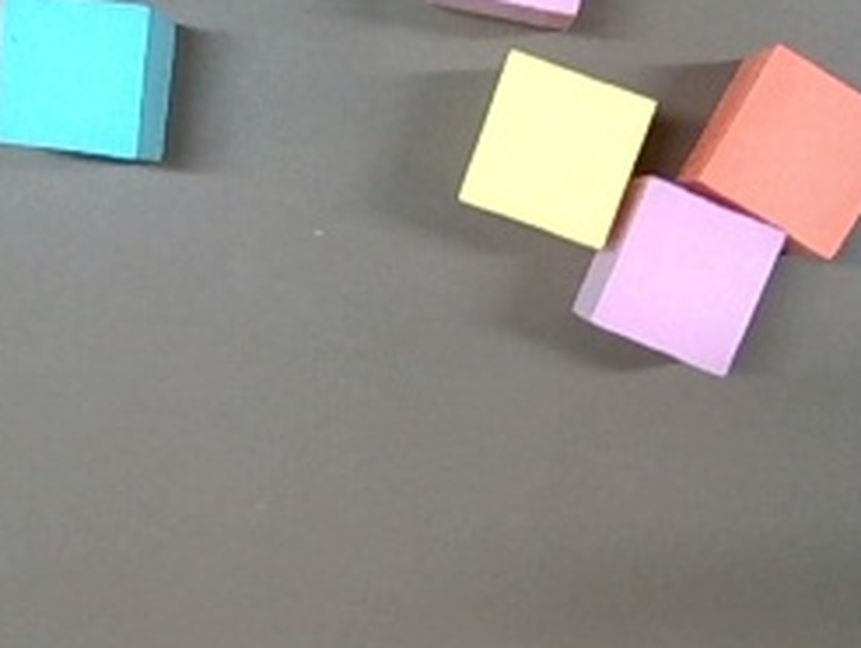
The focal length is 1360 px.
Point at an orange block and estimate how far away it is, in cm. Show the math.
Location: (799, 148)
Edges: (758, 215), (837, 78)
Size in pixels = √((837 - 758)² + (215 - 78)²) = 158 px
Real size ≈ 6.0 cm
Distance = focal length · real size / size in pixels = 1360 · 6.0 / 158 = 51.6 cm
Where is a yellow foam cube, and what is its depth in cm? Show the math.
Location: (565, 131)
Edges: (531, 223), (583, 74)
Size in pixels = √((583 - 531)² + (223 - 74)²) = 158 px
Real size ≈ 6.0 cm
Distance = focal length · real size / size in pixels = 1360 · 6.0 / 158 = 51.6 cm
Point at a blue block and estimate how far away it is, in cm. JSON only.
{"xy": [82, 68], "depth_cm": 53.1}
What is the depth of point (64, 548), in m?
0.635
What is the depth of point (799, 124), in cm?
53.0
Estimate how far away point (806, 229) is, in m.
0.538
